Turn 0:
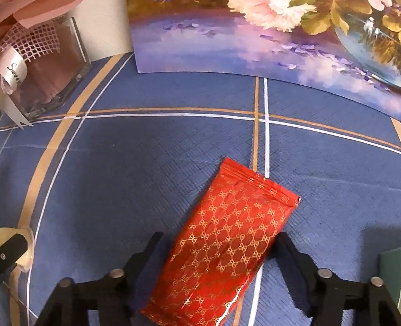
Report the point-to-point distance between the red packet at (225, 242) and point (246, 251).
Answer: roughly 0.014 meters
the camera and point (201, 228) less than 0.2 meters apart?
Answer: yes
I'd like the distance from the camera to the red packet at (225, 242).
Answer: roughly 0.107 meters
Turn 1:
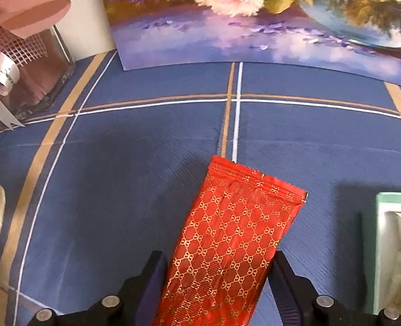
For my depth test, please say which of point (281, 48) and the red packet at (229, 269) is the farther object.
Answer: point (281, 48)
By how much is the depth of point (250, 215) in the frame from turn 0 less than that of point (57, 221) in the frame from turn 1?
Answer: 0.080 meters
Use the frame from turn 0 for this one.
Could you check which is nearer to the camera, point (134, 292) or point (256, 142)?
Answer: point (134, 292)
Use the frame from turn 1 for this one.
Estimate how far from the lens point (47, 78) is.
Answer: roughly 0.297 meters
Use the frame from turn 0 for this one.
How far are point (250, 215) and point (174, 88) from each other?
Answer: roughly 0.155 meters
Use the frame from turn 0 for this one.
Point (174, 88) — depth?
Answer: roughly 0.199 meters
